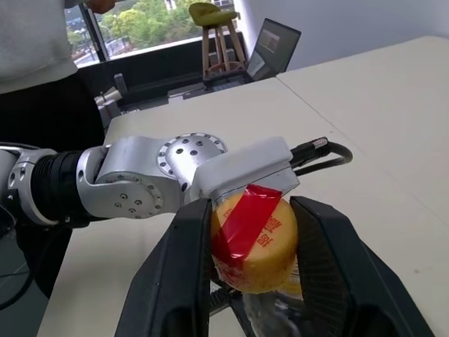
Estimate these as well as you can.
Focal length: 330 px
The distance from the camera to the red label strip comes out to 3.3 inches.
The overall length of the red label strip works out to 0.9 inches.
